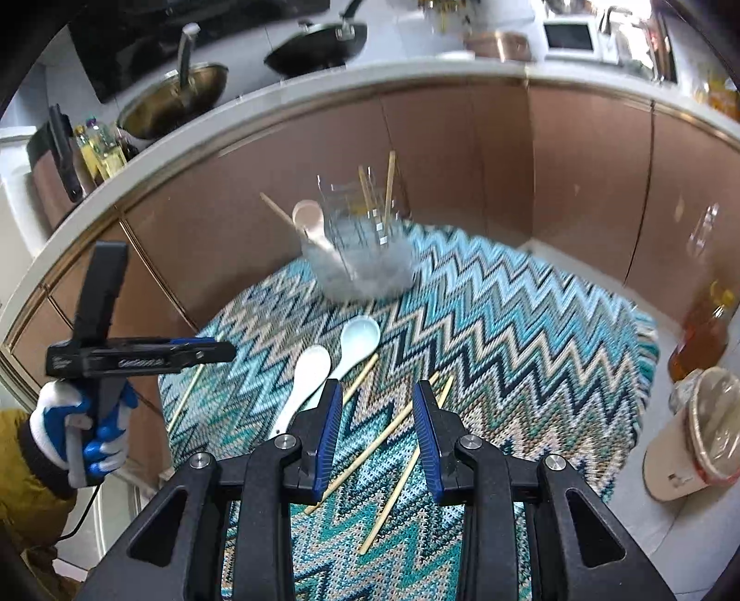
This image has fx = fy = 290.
Between the surface at column 187, row 451 and the surface at column 571, row 222, the object deeper in the scene is the surface at column 571, row 222.
The camera is separated from the surface at column 436, row 349 by 31.9 cm.
The surface at column 531, row 195 sits 90.9 cm from the camera.
The depth of the surface at column 525, row 137 is 73.5 cm.
In terms of distance to the camera, between the surface at column 347, row 512 and the surface at column 287, row 463 the larger belongs to the surface at column 347, row 512.
